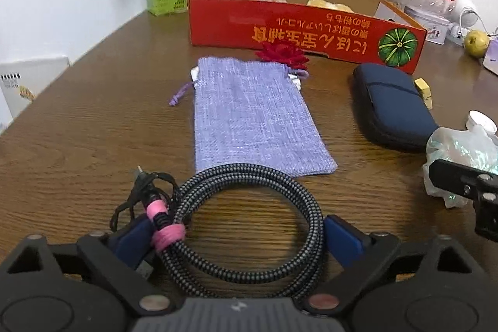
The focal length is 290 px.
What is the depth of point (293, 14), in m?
0.326
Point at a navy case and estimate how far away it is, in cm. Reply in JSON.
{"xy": [389, 103], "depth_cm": 22.7}
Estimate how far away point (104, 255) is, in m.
0.077
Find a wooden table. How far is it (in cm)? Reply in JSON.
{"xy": [68, 141], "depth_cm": 21.7}
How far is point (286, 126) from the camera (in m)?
0.212
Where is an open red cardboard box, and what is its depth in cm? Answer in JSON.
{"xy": [300, 33], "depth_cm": 34.2}
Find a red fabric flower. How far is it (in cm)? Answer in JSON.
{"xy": [283, 52], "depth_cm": 29.8}
